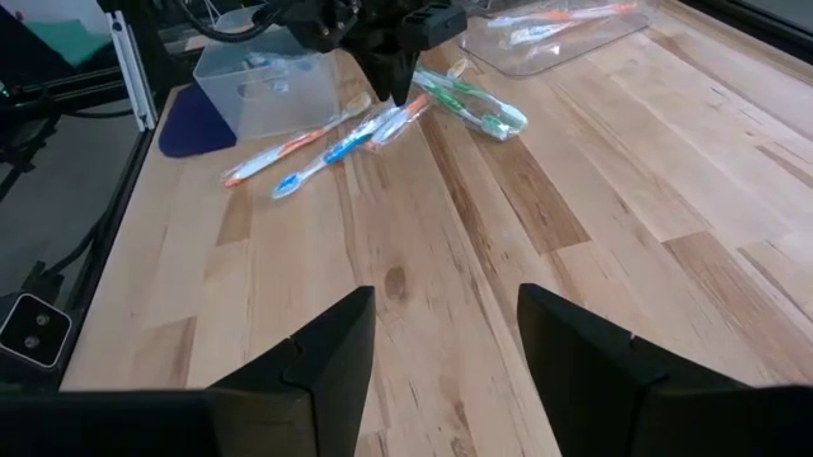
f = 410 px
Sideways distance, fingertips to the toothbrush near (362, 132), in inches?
2.7in left.
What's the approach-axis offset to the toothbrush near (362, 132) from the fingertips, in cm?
About 35.2cm.
